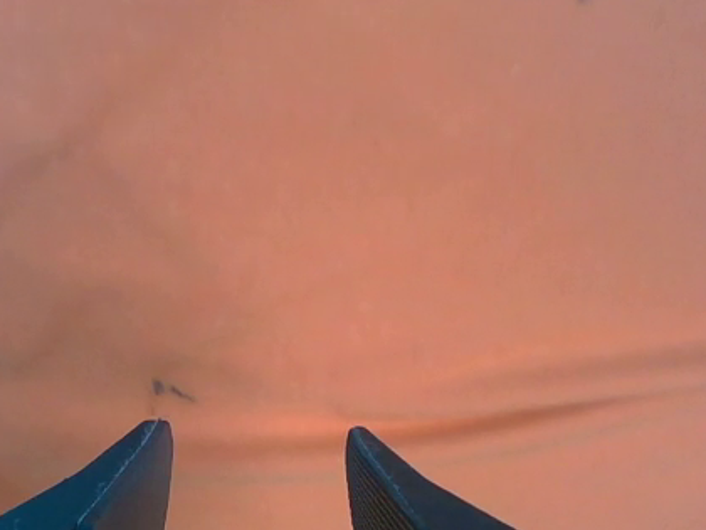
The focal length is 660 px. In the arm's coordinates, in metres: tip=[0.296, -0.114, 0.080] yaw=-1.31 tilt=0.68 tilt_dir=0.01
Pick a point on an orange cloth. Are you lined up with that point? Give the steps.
Orange cloth: pixel (468, 204)
Where the gripper would land if lowered straight down: (215, 374)
Gap right in the picture ≈ 0.080 m
Gap up in the picture ≈ 0.053 m
Picture right, in the arm's axes = (cos(yaw), sin(yaw)) = (cos(-1.31), sin(-1.31)) = (0.258, -0.966)
Picture up, in the arm's axes = (-sin(yaw), cos(yaw)) = (0.966, 0.258)
Move = gap right × picture right + gap up × picture up = 0.080 × (0.258, -0.966) + 0.053 × (0.966, 0.258) = (0.072, -0.064) m
Target = tip + move = (0.296, -0.114) + (0.072, -0.064) = (0.368, -0.178) m
Length of the move = √(0.072² + (-0.064)²) = 0.096 m
Lined up (within 0.02 m)? 0.096 ≥ 0.02, so no
